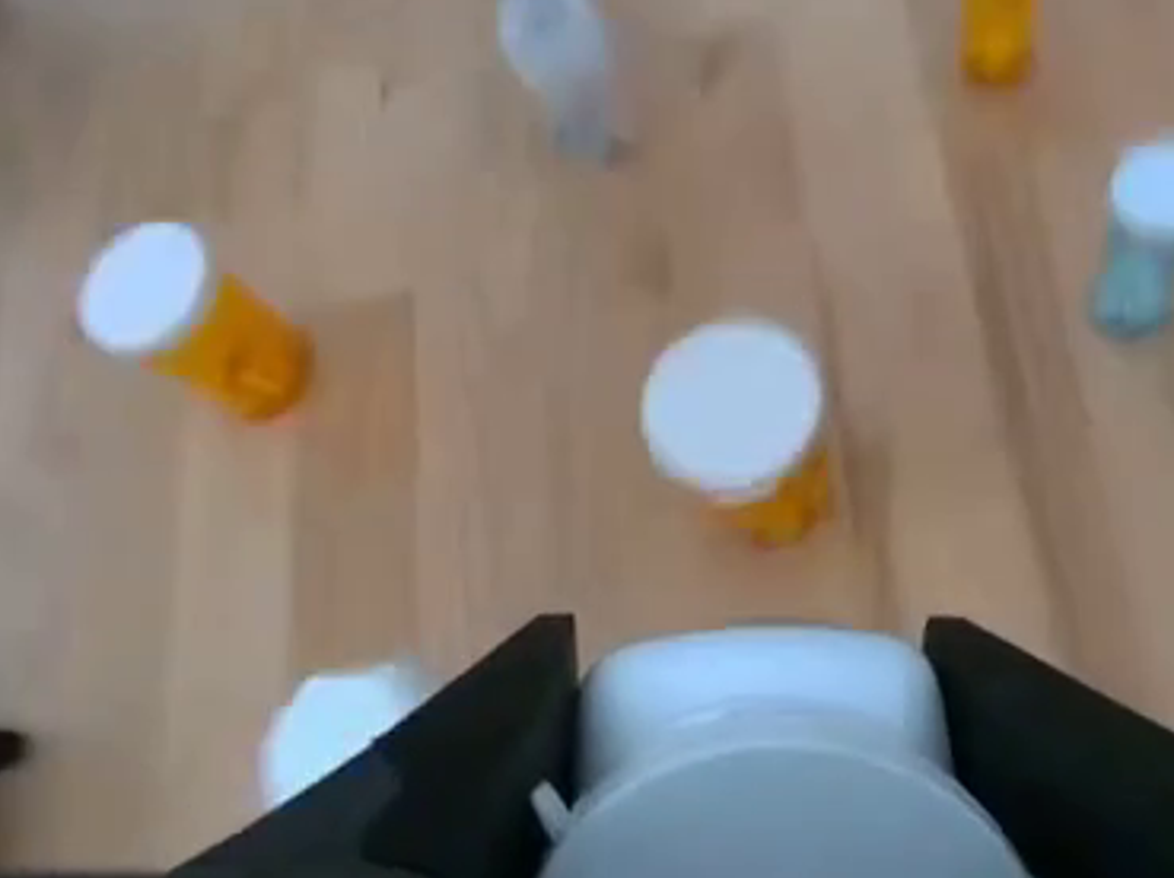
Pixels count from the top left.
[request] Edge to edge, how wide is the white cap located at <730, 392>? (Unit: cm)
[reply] 4.5
